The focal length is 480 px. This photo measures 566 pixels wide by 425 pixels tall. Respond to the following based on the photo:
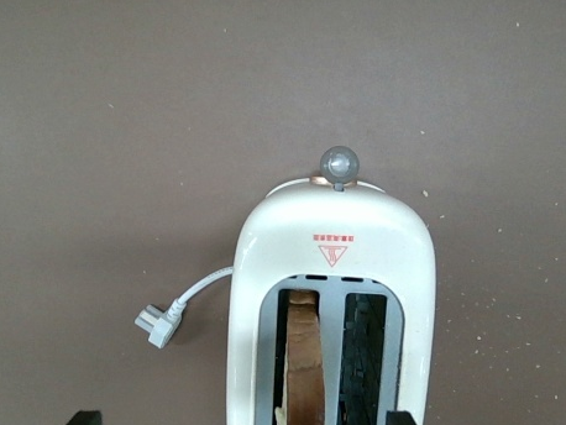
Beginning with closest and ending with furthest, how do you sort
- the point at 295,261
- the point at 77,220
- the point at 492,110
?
the point at 295,261 < the point at 492,110 < the point at 77,220

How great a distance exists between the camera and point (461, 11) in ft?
1.387

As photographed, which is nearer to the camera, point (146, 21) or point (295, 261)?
point (295, 261)

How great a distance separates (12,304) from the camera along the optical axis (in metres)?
0.471

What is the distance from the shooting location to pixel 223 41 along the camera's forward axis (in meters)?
0.436

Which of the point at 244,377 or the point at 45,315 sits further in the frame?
the point at 45,315

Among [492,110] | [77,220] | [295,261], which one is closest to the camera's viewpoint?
[295,261]

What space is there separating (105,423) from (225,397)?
131 millimetres

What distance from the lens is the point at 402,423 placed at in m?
0.135

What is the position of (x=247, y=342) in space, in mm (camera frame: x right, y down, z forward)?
(-22, 81, 294)

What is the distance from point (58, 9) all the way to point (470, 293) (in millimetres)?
460

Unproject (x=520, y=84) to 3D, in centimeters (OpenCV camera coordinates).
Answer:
(20.8, -11.1, 42.6)

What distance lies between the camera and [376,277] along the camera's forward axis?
28.6 centimetres

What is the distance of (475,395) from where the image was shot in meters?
0.454

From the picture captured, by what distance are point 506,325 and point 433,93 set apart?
8.89 inches

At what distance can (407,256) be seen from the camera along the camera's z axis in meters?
0.285

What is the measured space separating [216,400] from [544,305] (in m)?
0.327

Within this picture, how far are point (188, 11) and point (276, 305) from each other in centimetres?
28.7

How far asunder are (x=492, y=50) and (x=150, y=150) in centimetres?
31.8

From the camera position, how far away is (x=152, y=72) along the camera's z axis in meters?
0.442

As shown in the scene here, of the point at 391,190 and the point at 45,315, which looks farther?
the point at 45,315

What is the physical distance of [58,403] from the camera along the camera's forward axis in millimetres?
479

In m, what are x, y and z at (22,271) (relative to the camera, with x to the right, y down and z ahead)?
(-0.259, 0.059, 0.467)
